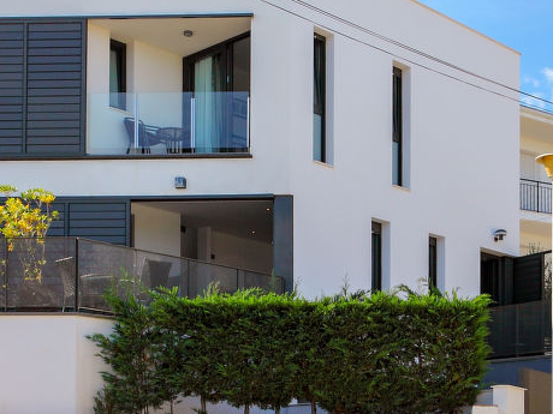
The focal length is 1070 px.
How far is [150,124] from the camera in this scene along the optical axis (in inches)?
805

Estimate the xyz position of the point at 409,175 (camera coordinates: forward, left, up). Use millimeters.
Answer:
(22886, -2817, 660)

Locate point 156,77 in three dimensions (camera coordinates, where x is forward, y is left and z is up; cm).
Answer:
(2212, 248, 269)

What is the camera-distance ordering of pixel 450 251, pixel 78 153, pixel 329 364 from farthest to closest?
pixel 450 251 > pixel 78 153 > pixel 329 364

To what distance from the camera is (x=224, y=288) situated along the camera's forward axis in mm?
18373

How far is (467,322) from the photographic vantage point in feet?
53.2

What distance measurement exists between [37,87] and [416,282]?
874 centimetres

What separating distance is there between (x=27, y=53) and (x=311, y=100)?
554 centimetres

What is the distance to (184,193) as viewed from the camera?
20.2 meters

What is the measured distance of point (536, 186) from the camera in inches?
1207

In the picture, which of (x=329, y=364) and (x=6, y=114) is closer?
(x=329, y=364)

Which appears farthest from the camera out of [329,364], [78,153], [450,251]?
[450,251]

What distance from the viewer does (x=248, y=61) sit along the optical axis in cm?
2208

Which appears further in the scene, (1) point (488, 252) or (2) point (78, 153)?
(1) point (488, 252)

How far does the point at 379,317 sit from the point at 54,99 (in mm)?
7948

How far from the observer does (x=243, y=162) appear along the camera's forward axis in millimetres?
20266

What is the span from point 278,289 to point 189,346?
3.67 m

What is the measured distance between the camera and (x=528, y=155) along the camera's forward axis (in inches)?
1235

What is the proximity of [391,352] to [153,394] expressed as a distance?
3654mm

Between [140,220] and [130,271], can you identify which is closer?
[130,271]

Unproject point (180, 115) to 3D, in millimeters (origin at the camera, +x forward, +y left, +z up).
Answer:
(20489, 1837, 1754)

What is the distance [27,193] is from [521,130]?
54.0 ft

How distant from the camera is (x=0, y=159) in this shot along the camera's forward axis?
2002 cm
